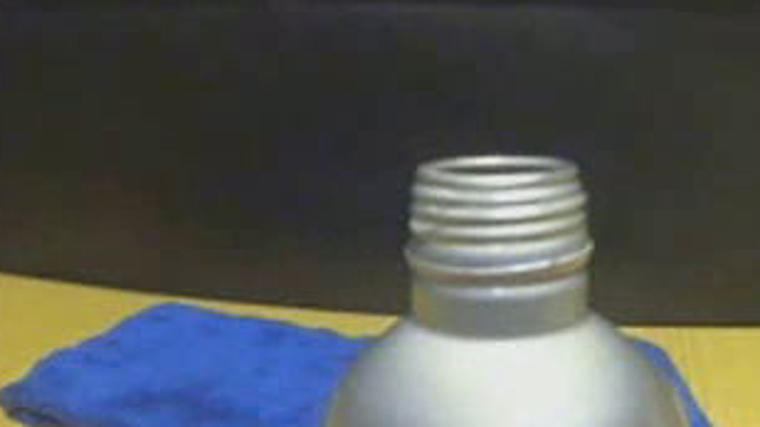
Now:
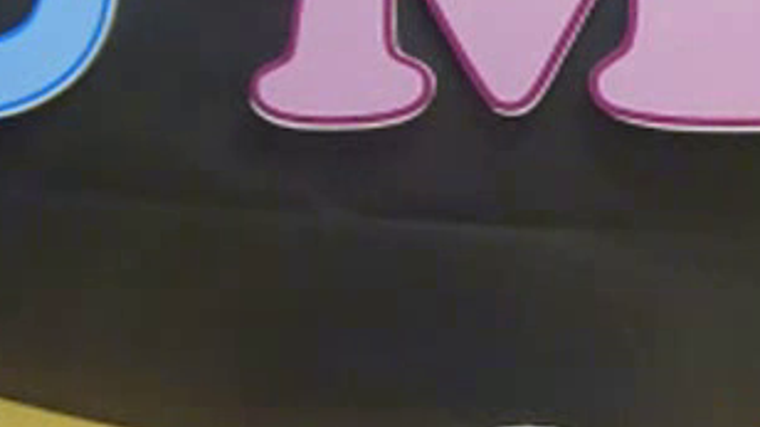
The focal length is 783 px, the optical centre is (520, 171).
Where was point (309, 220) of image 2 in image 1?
[270, 24]
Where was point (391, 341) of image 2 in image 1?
[367, 157]
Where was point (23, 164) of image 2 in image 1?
out of view
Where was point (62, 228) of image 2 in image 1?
[10, 67]
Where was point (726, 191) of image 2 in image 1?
out of view
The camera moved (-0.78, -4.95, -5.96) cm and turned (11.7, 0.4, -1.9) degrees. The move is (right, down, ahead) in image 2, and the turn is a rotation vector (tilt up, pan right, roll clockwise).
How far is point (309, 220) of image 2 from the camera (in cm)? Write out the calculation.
Match in image 1: (270, 24)
Lens distortion: too large to triangulate
Depth by eye: about 50.5 cm
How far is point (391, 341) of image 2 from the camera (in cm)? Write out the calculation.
Match in image 1: (367, 157)
Lens distortion: too large to triangulate
Depth by eye: about 51.2 cm
